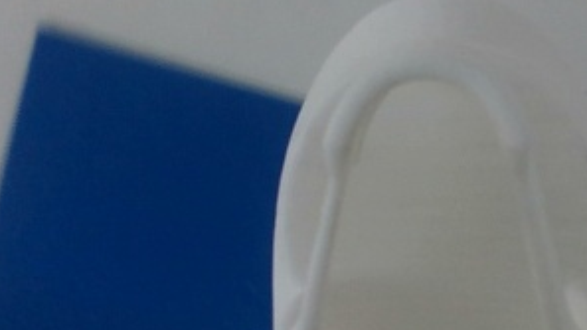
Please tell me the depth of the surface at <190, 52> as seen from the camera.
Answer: About 8.2 inches.
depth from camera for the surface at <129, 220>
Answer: About 8.2 inches.
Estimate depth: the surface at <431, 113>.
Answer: About 7.0 inches.
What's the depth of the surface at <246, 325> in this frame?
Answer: About 8.0 inches.
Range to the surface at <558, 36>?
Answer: About 8.0 inches.
